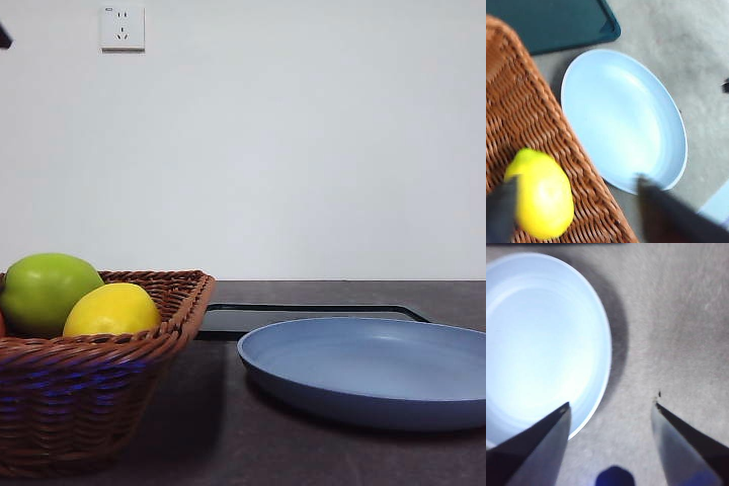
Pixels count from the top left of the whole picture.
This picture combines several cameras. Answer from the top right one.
remaining TCP advance to the plate @ x=624, y=120? [m] Leave out the unit. -> 0.317
remaining TCP advance to the lemon @ x=543, y=194? [m] Leave out the unit. -> 0.120
Shift needed to aim at the lemon @ x=543, y=194, excluding any forward motion? [m] Leave out the unit. Use signs: + is left and down. -> [0.028, 0.084]
